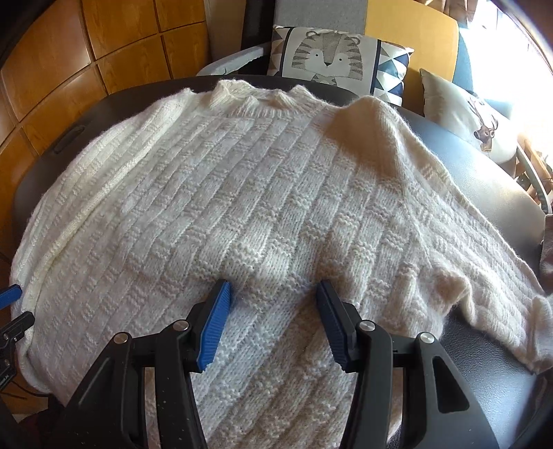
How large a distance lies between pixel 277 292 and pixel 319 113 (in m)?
0.183

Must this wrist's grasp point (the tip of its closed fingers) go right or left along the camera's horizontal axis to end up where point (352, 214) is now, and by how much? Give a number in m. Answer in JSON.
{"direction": "right", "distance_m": 0.048}

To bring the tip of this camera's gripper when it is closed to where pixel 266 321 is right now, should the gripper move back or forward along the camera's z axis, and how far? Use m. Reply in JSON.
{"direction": "back", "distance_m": 0.032}

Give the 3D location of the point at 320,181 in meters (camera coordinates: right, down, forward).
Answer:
(0.032, -0.034, 0.141)

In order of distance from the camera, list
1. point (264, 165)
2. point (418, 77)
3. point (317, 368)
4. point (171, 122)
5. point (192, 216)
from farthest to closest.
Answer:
point (418, 77) > point (171, 122) > point (264, 165) > point (192, 216) > point (317, 368)

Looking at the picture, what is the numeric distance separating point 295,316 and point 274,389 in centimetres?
3.8

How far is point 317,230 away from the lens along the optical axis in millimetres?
121

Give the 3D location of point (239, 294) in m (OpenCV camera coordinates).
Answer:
(-0.017, 0.033, 0.104)

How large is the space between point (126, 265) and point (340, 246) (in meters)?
0.135

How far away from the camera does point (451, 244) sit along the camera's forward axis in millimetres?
111

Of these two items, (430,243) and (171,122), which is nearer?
(430,243)

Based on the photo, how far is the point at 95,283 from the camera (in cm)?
10.7

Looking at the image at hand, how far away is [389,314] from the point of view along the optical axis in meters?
0.093

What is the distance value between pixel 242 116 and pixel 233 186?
101 mm

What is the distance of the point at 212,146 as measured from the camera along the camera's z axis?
0.170 meters

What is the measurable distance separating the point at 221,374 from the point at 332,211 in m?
0.111

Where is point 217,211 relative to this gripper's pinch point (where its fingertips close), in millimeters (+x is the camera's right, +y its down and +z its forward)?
(-36, -49, 3)

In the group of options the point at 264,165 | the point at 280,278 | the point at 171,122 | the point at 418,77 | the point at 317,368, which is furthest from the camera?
the point at 418,77

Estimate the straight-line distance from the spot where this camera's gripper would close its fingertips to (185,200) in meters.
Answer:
0.086

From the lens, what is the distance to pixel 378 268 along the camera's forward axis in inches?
4.19

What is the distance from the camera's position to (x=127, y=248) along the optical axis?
0.120m

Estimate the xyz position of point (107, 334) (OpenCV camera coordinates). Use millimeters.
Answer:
(-102, 64, 89)

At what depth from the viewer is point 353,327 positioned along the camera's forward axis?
6.8cm

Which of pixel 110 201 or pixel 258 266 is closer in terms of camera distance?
pixel 258 266

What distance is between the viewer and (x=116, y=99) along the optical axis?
1.305 feet

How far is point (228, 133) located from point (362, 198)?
0.130 metres

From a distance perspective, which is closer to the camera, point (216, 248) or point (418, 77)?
point (216, 248)
